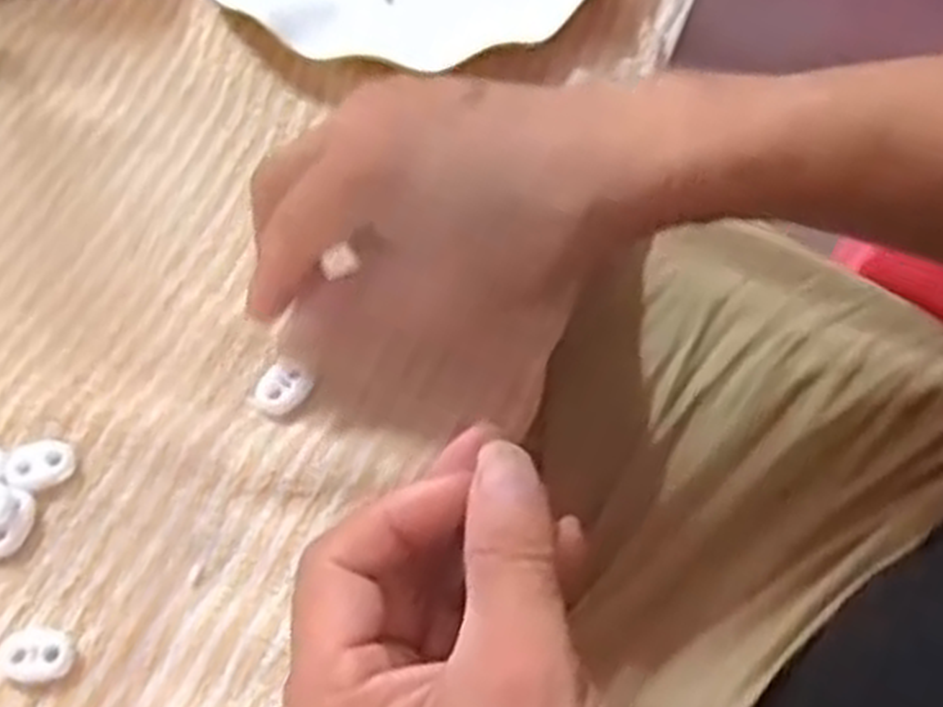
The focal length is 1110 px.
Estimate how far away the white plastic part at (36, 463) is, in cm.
36.7
